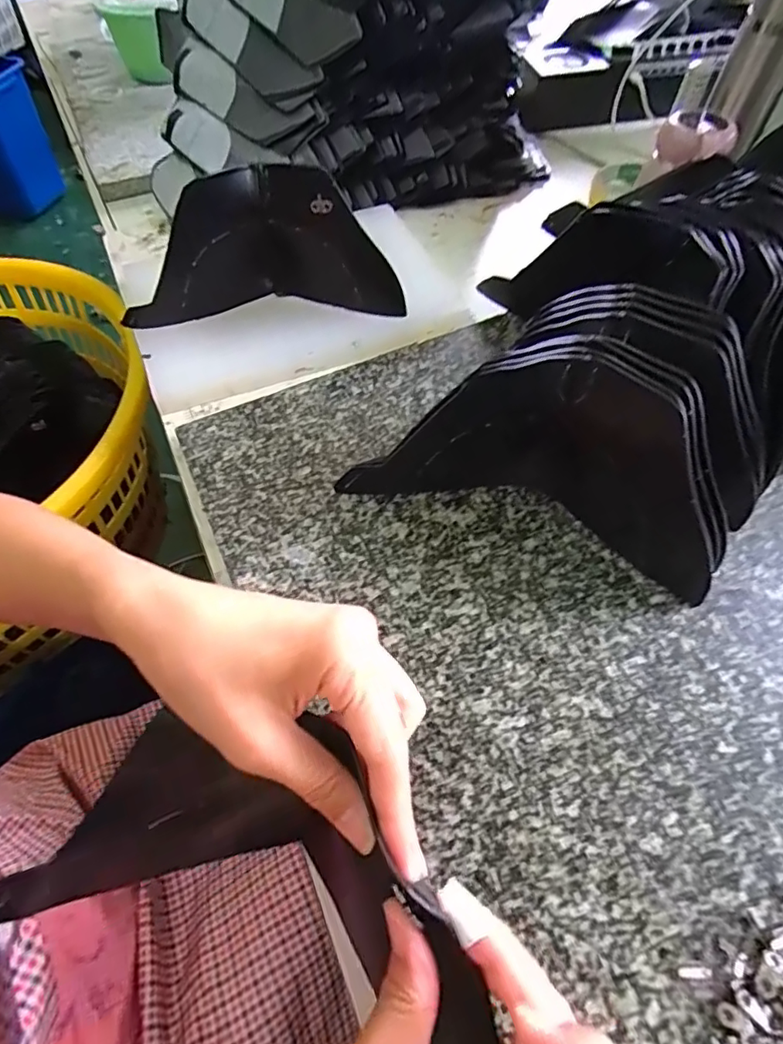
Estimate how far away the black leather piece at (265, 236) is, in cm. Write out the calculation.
Opposite edges: (123, 318), (406, 304)
True size ≈ 24.5 cm
Size in the image = √((406 − 123)² + (318 − 304)²) = 283 px
Focal length ≈ 570 px
Distance = focal length × true size / size in the image = 570 × 24.5 / 283 = 49.3 cm
